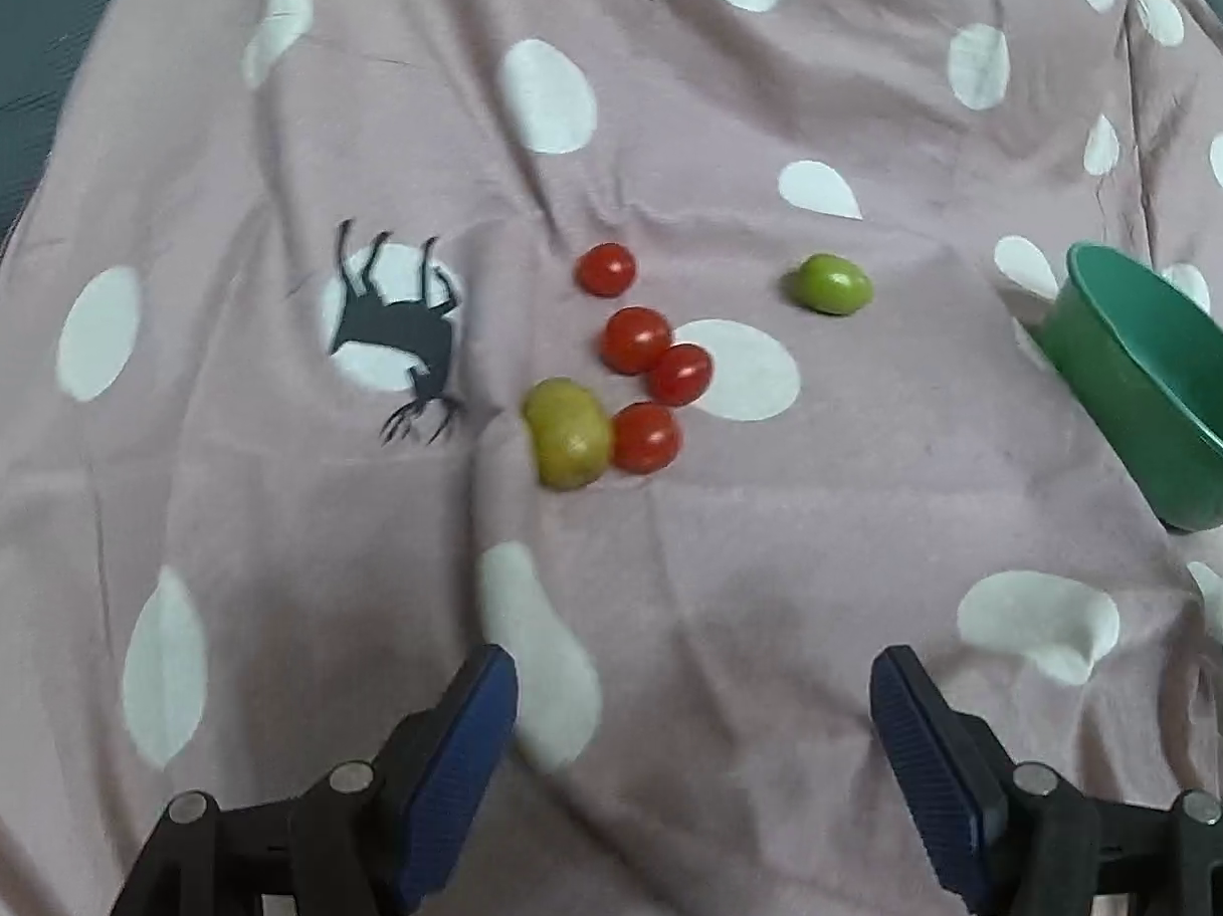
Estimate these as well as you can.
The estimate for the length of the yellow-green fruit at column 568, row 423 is 4.1 centimetres.
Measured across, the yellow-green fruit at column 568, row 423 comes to 2.9 centimetres.
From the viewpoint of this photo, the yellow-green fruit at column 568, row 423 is 21.4 centimetres away.
